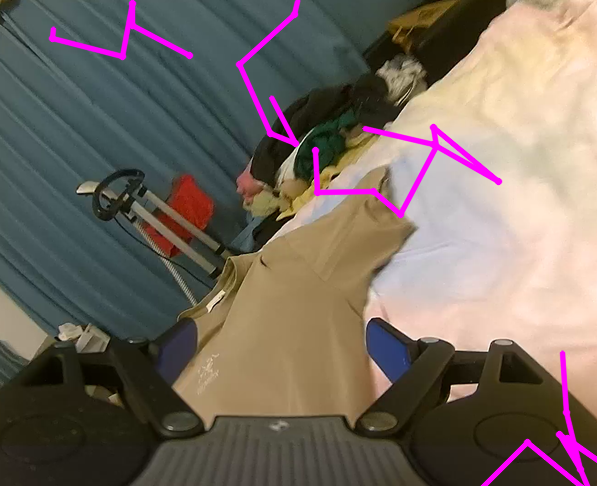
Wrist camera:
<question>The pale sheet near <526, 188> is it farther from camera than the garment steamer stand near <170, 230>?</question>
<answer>No.</answer>
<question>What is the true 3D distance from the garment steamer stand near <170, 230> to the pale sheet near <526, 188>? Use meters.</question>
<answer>1.21</answer>
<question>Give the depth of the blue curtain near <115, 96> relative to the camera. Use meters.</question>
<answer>1.37</answer>
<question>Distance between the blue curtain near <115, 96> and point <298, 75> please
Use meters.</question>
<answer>0.89</answer>
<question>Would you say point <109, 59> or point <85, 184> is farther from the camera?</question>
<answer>point <109, 59></answer>
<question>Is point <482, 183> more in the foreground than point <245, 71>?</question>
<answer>Yes.</answer>
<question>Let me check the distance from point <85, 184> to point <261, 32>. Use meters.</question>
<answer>1.01</answer>
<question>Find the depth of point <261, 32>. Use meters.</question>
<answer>1.33</answer>
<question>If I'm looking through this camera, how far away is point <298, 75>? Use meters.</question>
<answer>1.44</answer>
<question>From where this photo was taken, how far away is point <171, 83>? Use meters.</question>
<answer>1.39</answer>
